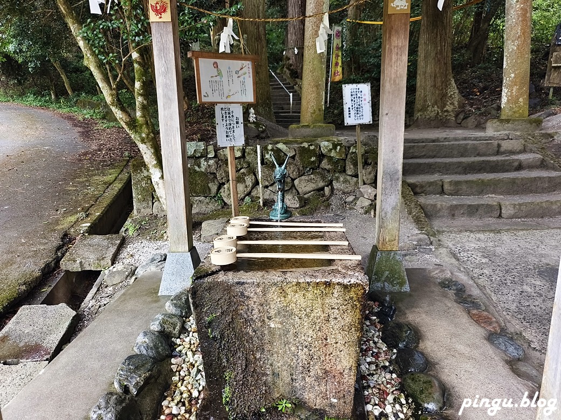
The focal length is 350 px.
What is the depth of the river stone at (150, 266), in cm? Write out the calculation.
Edge pixels: (134, 275), (166, 254)
True size ≈ 44.1 cm
Size in the image = √((166 - 134)² + (275 - 254)²) = 38 px
Distance = focal length · true size / size in the image = 350 · 44.1 / 38 = 406.2 cm
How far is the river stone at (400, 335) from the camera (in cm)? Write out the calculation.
Edge pixels: (381, 335), (418, 335)
True size ≈ 27.2 cm
Size in the image = 418 - 381 = 37 px
Distance = focal length · true size / size in the image = 350 · 27.2 / 37 = 257.3 cm
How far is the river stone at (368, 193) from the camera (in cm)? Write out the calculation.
Edge pixels: (358, 192), (376, 192)
True size ≈ 30.5 cm
Size in the image = 376 - 358 = 18 px
Distance = focal length · true size / size in the image = 350 · 30.5 / 18 = 593.1 cm
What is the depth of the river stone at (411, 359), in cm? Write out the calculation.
Edge pixels: (395, 361), (427, 361)
True size ≈ 21.1 cm
Size in the image = 427 - 395 = 32 px
Distance = focal length · true size / size in the image = 350 · 21.1 / 32 = 230.8 cm
